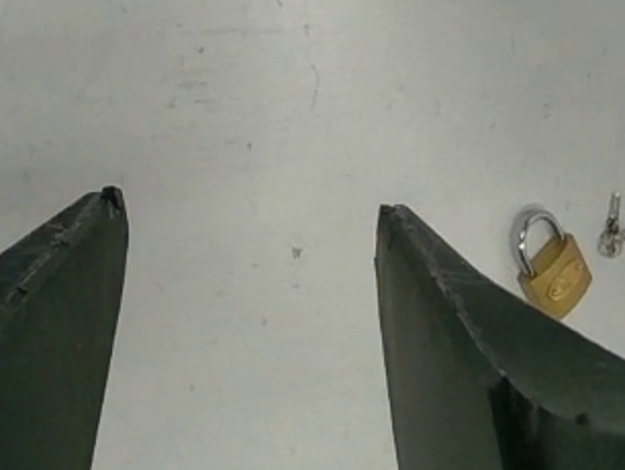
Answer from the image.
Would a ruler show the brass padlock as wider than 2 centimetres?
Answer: Yes.
